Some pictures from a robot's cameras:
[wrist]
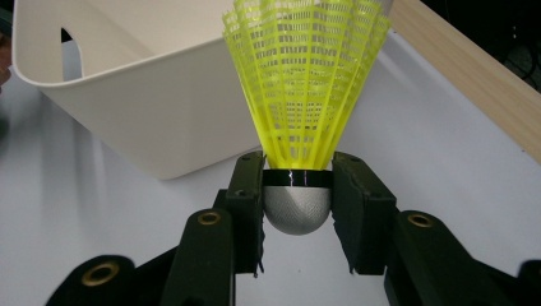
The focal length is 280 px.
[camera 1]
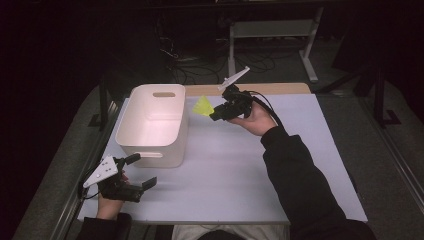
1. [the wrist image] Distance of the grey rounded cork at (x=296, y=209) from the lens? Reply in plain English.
The grey rounded cork at (x=296, y=209) sits 9.1cm from the camera.
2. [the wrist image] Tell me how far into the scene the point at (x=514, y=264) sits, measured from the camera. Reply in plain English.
The distance between the camera and the point at (x=514, y=264) comes out to 21.9cm.
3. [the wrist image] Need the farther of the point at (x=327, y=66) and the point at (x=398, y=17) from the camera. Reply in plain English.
For the point at (x=327, y=66) versus the point at (x=398, y=17), the deeper object is the point at (x=398, y=17).
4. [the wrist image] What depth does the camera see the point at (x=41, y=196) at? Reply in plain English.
Relative to the camera, the point at (x=41, y=196) sits at a depth of 28.0cm.
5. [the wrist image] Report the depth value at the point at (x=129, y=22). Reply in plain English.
From the lens, the point at (x=129, y=22) is about 29.5cm away.
